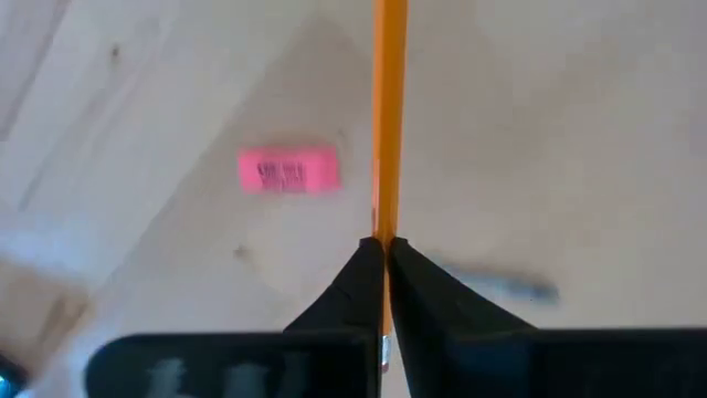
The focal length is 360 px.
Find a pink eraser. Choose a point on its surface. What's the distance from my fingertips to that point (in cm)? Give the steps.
Where the fingertips would meet: at (387, 259), depth ≈ 10.9 cm
Pink eraser: at (276, 169), depth ≈ 17.6 cm
Ahead = object depth - fingertip depth = 17.6 - 10.9 = 6.7 cm
Right of the fingertips ≈ -4.8 cm
Down from the fingertips ≈ -3.3 cm
Distance = √(ahead² + right² + down²) = √(6.7² + (-4.8)² + (-3.3)²) = 8.9 cm
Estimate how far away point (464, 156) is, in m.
0.163
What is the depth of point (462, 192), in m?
0.168
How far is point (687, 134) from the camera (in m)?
0.144
